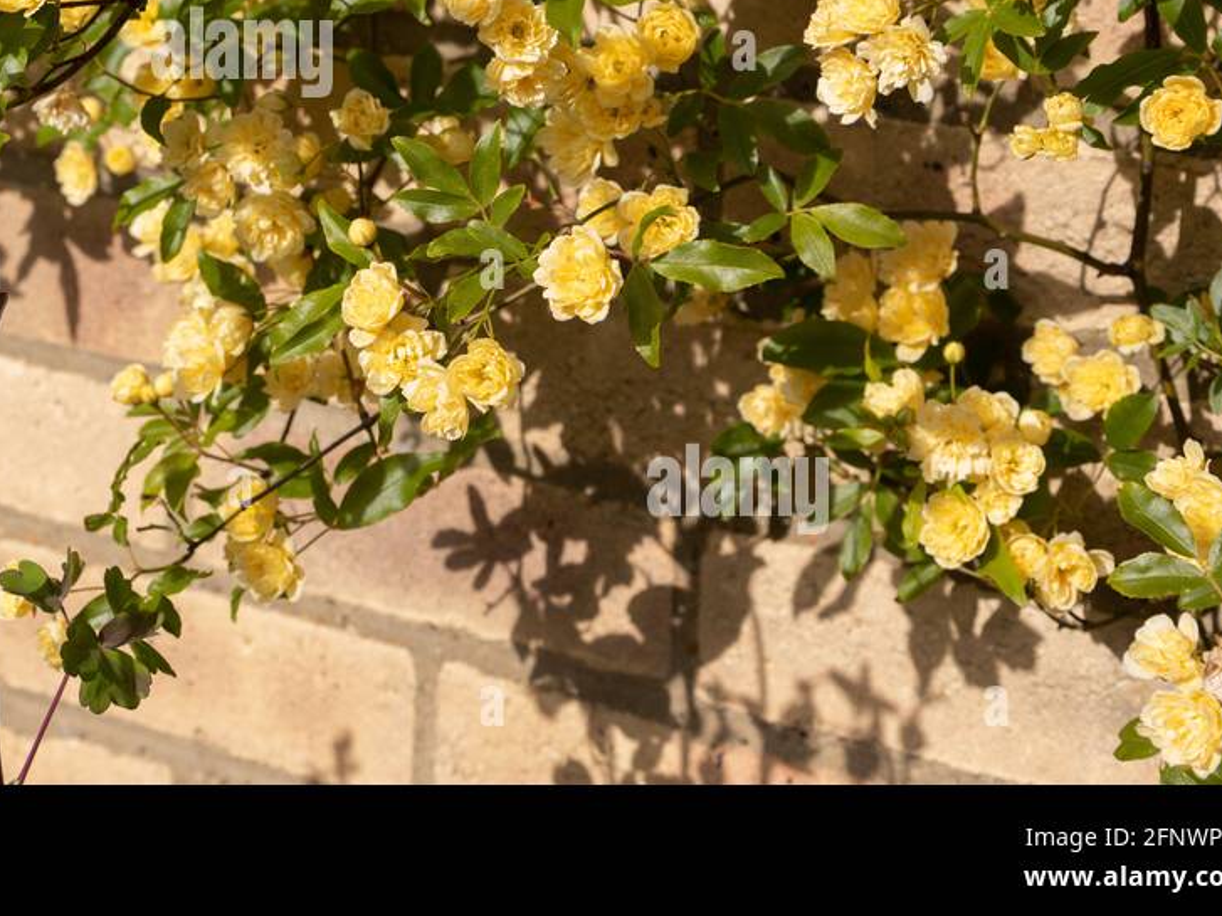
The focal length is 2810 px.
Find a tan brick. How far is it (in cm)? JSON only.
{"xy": [906, 666], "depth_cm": 87.0}
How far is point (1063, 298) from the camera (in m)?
0.835
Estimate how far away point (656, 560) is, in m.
0.907
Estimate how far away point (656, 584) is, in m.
0.908
